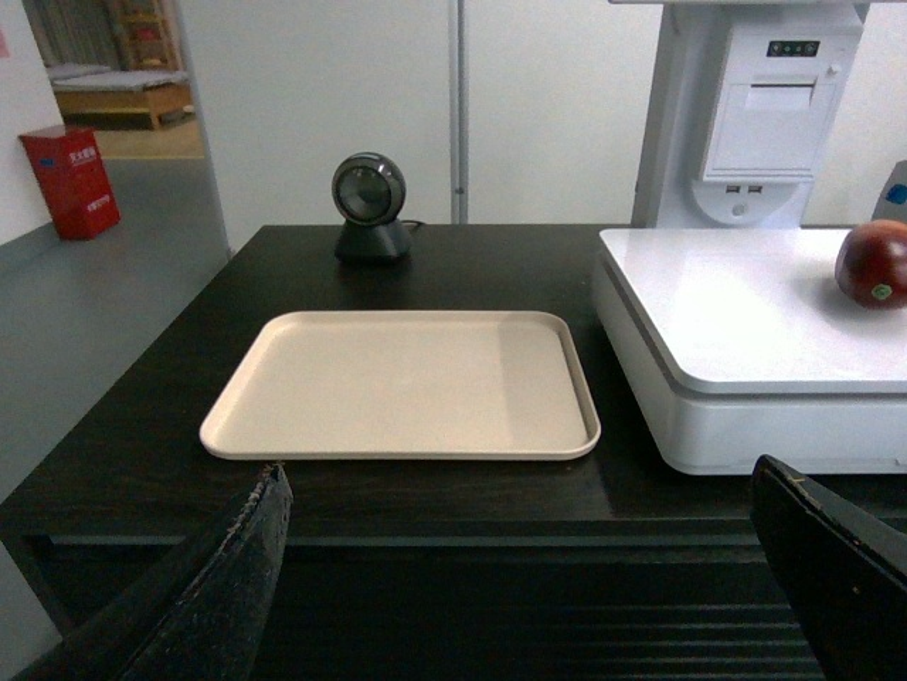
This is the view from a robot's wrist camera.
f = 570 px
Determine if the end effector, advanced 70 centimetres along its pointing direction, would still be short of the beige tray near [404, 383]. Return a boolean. false
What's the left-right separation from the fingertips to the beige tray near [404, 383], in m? left: 0.062 metres
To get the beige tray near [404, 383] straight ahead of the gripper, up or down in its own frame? down
